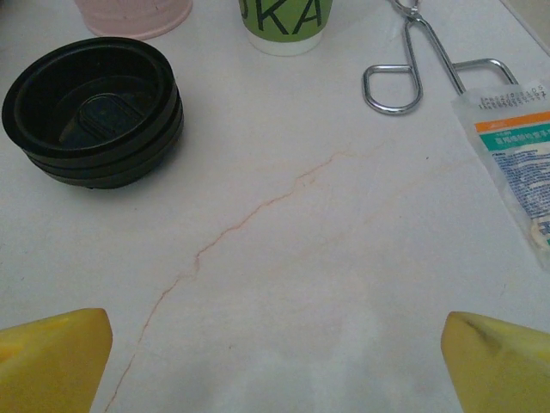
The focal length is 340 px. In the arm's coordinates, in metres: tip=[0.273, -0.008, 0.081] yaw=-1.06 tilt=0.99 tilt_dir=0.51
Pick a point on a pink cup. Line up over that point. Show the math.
Pink cup: pixel (136, 19)
Spot straight below the gripper: (278, 356)
Gap right in the picture ~ -0.106 m
Gap up in the picture ~ 0.230 m
Picture right, in the arm's axes = (cos(yaw), sin(yaw)) = (cos(-1.06), sin(-1.06)) = (0.489, -0.872)
Picture up, in the arm's axes = (-sin(yaw), cos(yaw)) = (0.872, 0.489)
Move = gap right * picture right + gap up * picture up = -0.106 * (0.489, -0.872) + 0.230 * (0.872, 0.489) = (0.149, 0.205) m
Target = tip + move = (0.273, -0.008) + (0.149, 0.205) = (0.422, 0.197) m
Length of the move = sqrt(0.149**2 + 0.205**2) = 0.253 m
Lined up already (within 0.02 m)? 0.253 >= 0.02, so no
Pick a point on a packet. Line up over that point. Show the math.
Packet: pixel (504, 120)
Spot straight below the gripper: (278, 356)
Gap right in the picture ~ 0.147 m
Gap up in the picture ~ 0.140 m
Picture right, in the arm's axes = (cos(yaw), sin(yaw)) = (cos(-1.06), sin(-1.06)) = (0.489, -0.872)
Picture up, in the arm's axes = (-sin(yaw), cos(yaw)) = (0.872, 0.489)
Move = gap right * picture right + gap up * picture up = 0.147 * (0.489, -0.872) + 0.140 * (0.872, 0.489) = (0.194, -0.060) m
Target = tip + move = (0.273, -0.008) + (0.194, -0.060) = (0.467, -0.068) m
Length of the move = sqrt(0.194**2 + (-0.060)**2) = 0.203 m
Lined up already (within 0.02 m)? 0.203 >= 0.02, so no
